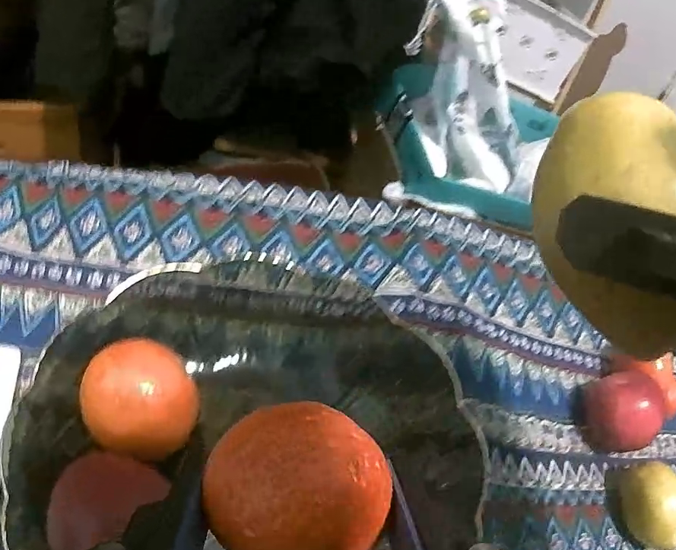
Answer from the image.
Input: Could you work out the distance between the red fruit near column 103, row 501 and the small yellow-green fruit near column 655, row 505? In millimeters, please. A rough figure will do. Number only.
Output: 364
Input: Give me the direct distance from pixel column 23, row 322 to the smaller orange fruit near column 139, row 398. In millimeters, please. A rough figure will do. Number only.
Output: 126
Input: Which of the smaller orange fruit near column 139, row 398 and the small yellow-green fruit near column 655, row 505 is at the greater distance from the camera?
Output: small yellow-green fruit
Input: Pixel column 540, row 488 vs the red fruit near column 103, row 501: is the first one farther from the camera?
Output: yes
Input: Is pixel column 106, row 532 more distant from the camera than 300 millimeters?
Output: no
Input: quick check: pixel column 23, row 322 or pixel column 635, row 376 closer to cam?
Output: pixel column 23, row 322
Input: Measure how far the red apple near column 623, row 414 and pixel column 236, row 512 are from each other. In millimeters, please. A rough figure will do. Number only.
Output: 322
